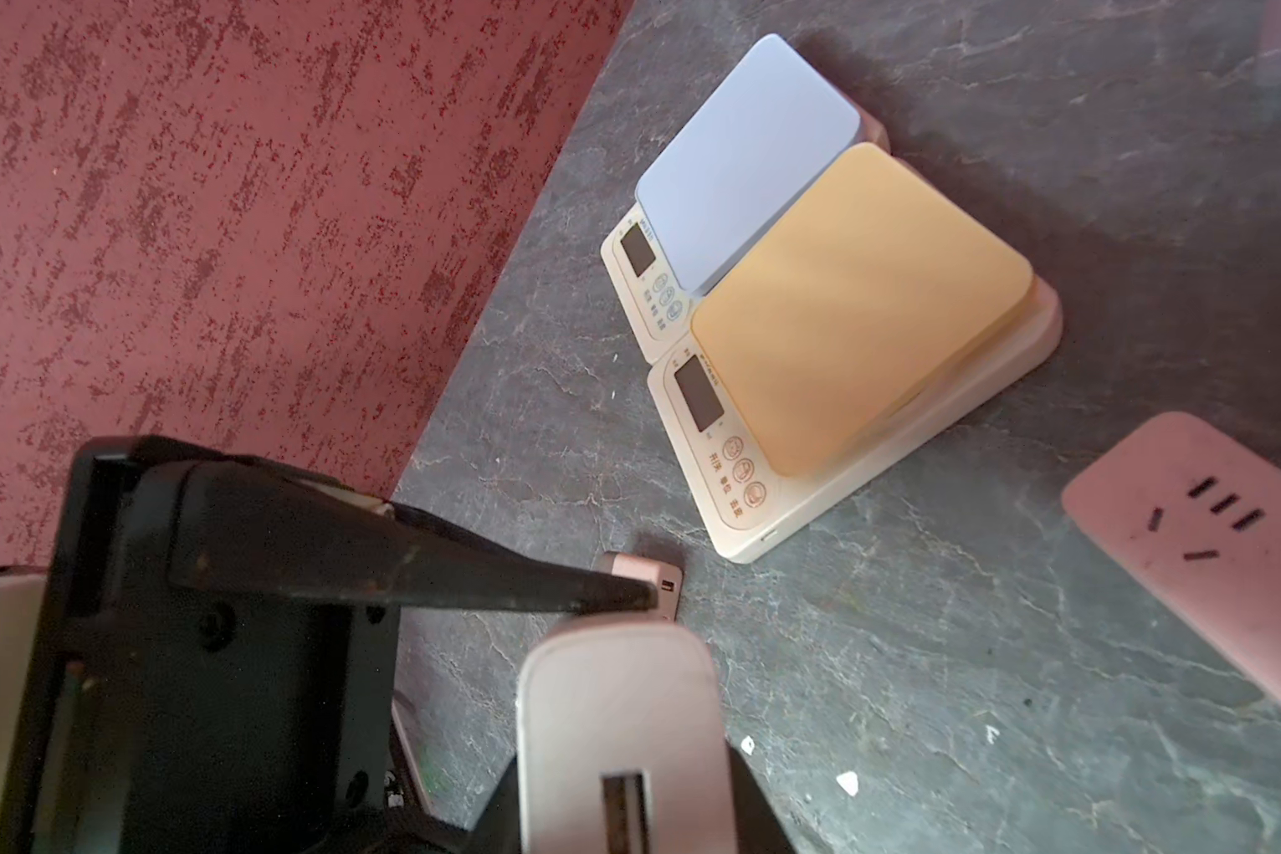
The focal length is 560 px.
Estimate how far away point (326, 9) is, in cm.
47.0
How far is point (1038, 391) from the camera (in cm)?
23.2
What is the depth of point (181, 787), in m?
0.095
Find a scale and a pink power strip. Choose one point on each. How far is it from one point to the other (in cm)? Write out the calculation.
Scale: at (878, 314), depth ~ 25.2 cm
Pink power strip: at (1274, 572), depth ~ 15.6 cm
Difference across the image ~ 11.2 cm
Depth difference = 25.2 - 15.6 = 9.6 cm
Total distance = sqrt(difference across the image**2 + depth difference**2) = sqrt(11.2**2 + 9.6**2) = 14.8 cm
